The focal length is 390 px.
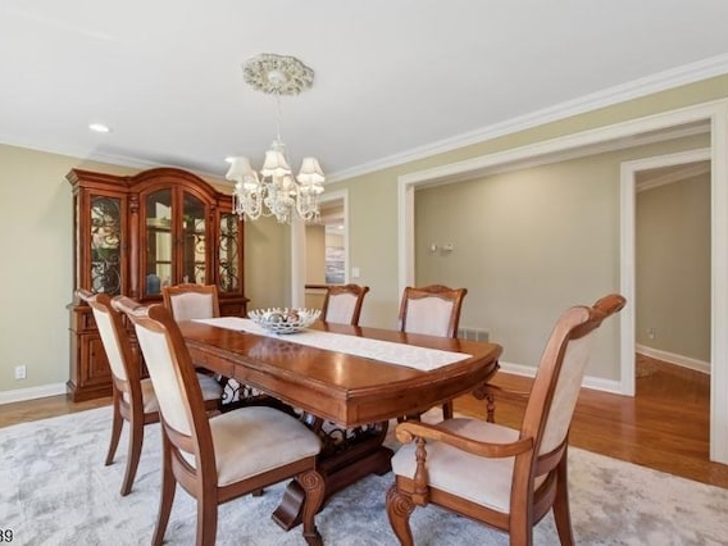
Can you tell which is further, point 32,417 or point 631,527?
point 32,417

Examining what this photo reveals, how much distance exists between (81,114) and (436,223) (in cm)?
381

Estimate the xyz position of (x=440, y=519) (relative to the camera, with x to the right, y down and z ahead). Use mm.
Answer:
(343, 1114, 1752)

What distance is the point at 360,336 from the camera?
2246 millimetres

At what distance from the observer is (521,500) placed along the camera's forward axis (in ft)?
3.74

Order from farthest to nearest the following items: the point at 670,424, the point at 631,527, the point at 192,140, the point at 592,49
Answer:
the point at 192,140
the point at 670,424
the point at 592,49
the point at 631,527

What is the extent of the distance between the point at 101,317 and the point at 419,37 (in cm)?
216

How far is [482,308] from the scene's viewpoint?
15.3 ft

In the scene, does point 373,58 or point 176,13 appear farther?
point 373,58

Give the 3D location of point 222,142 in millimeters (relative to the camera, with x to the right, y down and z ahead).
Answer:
(-1305, -1198, 3520)

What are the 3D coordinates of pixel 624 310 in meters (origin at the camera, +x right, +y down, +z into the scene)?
(2.37, 0.34, 3.57)

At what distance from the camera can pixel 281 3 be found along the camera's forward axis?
1.70 metres

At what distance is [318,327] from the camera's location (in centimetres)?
259

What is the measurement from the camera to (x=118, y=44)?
6.48 feet

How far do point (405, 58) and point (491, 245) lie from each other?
9.39 feet

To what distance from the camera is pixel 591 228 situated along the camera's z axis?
3.88m

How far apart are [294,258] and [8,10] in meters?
3.62

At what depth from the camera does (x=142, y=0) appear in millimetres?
1660

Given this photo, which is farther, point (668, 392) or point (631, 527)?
point (668, 392)

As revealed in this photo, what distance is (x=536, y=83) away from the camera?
2.50 m

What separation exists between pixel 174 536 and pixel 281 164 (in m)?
1.92

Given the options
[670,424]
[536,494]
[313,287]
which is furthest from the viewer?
[313,287]

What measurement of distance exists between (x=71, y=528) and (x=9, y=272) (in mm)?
2703
